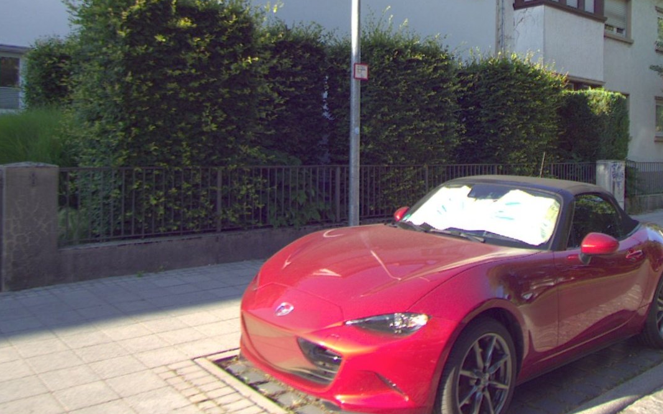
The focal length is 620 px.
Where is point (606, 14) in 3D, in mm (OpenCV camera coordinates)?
(7586, -5114, 16683)

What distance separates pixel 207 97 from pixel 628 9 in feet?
58.4

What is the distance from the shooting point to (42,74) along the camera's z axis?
10227 mm

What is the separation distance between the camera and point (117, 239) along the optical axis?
6.40 m

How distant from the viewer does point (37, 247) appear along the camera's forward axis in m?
5.82

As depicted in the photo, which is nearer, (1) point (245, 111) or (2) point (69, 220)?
(2) point (69, 220)

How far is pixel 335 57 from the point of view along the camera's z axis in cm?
946

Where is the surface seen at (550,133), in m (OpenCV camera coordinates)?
(4.53, -1.47, 12.73)

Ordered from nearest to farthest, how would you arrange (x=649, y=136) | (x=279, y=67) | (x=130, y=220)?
(x=130, y=220) < (x=279, y=67) < (x=649, y=136)

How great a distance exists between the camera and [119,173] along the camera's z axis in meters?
6.51

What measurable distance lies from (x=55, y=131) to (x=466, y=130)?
23.1 feet

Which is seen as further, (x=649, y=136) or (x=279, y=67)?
(x=649, y=136)

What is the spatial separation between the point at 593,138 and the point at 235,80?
30.1 feet

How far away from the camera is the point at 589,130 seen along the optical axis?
13342mm

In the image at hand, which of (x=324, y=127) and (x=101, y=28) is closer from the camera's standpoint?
(x=101, y=28)

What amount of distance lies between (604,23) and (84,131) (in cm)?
1491

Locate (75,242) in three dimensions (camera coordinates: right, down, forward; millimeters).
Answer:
(-2499, 327, 6069)

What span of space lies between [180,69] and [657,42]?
779 inches

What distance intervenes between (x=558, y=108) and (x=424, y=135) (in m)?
4.89

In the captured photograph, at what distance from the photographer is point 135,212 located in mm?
6593

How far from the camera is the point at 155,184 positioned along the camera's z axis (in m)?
6.66

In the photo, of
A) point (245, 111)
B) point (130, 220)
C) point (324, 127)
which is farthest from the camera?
point (324, 127)

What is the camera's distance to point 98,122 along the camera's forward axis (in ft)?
20.3
